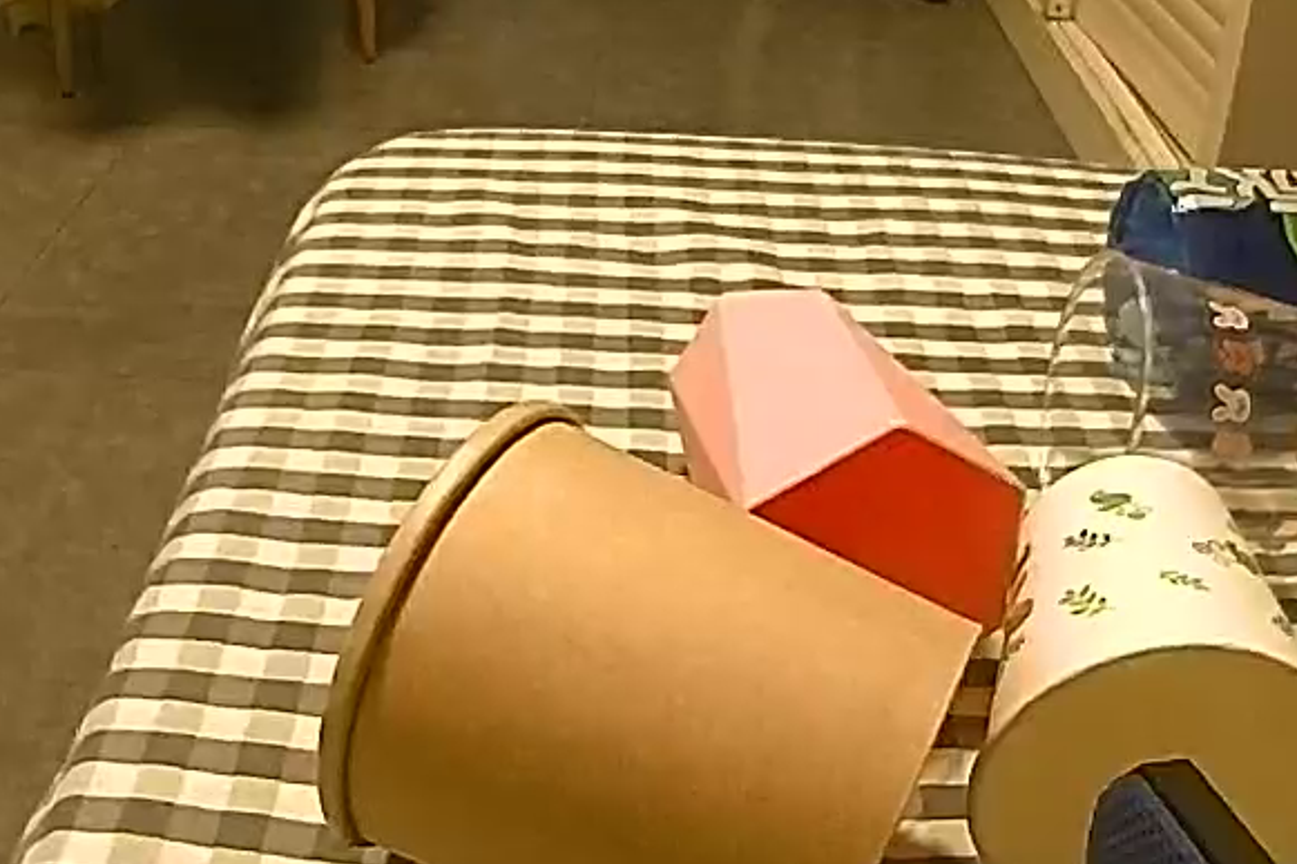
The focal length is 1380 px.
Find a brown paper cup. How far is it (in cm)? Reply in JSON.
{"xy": [615, 706], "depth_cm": 20.0}
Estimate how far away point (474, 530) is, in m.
0.214
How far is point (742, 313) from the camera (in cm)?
33.6
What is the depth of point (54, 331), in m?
1.384
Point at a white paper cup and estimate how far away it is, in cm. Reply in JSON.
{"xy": [1148, 646], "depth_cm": 20.7}
